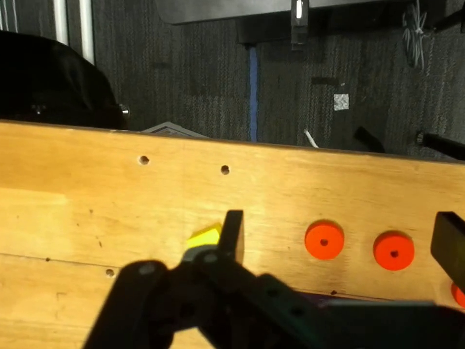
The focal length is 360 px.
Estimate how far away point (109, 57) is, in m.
1.180
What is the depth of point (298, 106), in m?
1.162
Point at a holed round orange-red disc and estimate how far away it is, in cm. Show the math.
Location: (324, 233)
Endpoints: (304, 240), (343, 240)
Size in the image = 343 - 304 = 39 px
Physical size ≈ 3.6 cm
Distance = focal length * physical size / size in the image = 360 * 3.6 / 39 = 33.2 cm
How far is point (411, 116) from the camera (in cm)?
114.5
